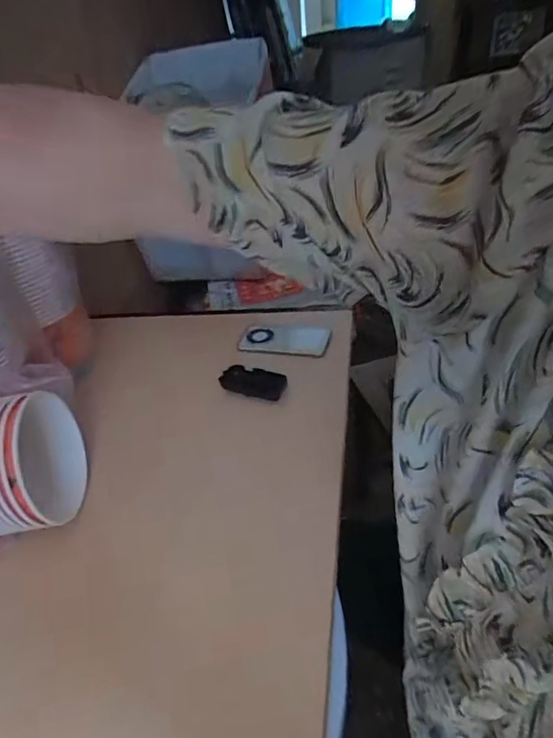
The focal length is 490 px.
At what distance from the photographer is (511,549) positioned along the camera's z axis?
25.9 cm

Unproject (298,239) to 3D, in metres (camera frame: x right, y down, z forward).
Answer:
(0.012, -0.074, 0.284)

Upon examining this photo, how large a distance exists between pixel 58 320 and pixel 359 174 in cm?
69.1

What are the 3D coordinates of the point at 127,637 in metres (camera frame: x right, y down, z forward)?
(-0.149, 0.269, 0.478)

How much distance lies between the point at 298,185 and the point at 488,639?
27.4 cm

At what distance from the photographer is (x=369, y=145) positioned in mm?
258

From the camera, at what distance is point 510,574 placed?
10.46 inches

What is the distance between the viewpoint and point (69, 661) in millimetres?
454

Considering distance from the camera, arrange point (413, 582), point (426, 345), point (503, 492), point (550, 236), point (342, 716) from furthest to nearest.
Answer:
point (342, 716) → point (413, 582) → point (426, 345) → point (503, 492) → point (550, 236)

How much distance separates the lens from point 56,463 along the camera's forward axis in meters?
0.666

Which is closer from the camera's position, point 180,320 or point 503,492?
point 503,492

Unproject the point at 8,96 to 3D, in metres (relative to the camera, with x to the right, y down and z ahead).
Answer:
(-0.132, -0.135, 0.246)

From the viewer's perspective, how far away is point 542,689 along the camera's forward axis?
0.241 meters

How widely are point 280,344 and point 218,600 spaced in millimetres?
503

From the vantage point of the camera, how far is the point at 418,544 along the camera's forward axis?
355 mm

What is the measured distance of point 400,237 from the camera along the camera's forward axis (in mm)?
266

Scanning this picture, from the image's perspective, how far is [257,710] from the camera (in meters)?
0.463

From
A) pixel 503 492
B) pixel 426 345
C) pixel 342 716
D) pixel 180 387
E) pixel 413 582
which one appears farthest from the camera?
pixel 180 387

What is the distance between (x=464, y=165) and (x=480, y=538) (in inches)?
7.74

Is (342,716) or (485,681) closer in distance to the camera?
(485,681)

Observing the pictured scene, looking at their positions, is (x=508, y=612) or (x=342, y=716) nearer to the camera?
(x=508, y=612)

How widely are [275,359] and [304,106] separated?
2.045 feet

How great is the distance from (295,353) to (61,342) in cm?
41.3
